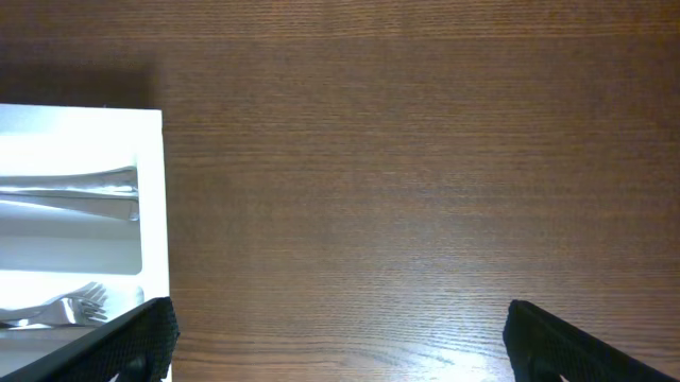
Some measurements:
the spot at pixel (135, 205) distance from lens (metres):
0.279
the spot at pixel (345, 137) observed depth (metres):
0.279
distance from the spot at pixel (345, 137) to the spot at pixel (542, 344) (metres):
0.220
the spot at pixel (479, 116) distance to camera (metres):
0.278
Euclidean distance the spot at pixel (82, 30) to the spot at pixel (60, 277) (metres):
0.202
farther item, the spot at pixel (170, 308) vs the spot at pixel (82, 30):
spot at pixel (82, 30)
